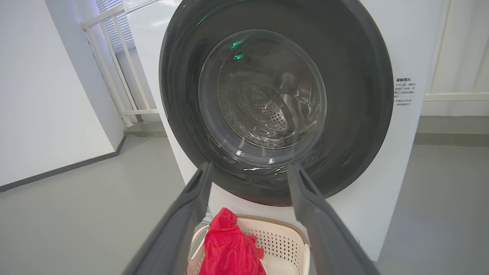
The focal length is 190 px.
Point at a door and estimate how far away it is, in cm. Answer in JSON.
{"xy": [366, 114], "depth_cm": 28.8}
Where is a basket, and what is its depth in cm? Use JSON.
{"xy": [282, 236], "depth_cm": 50.5}
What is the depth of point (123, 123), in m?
1.778
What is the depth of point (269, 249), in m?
0.536
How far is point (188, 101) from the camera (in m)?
0.453
